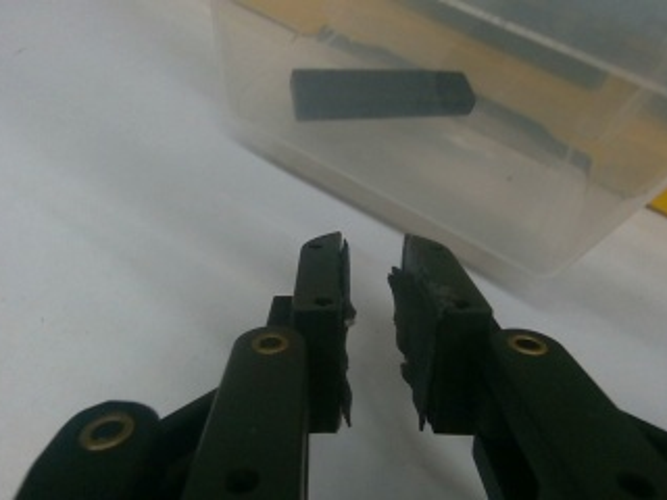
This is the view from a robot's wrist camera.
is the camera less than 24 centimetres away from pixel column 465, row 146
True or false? True
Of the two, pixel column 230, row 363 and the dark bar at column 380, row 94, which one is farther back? dark bar at column 380, row 94
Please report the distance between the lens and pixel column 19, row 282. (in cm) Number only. 13.1
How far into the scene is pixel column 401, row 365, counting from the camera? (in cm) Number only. 12.7
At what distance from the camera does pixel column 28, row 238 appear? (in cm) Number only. 13.9
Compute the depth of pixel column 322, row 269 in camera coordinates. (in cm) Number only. 8.9
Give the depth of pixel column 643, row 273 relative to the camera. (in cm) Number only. 16.2
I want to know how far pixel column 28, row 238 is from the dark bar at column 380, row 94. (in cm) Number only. 11.6
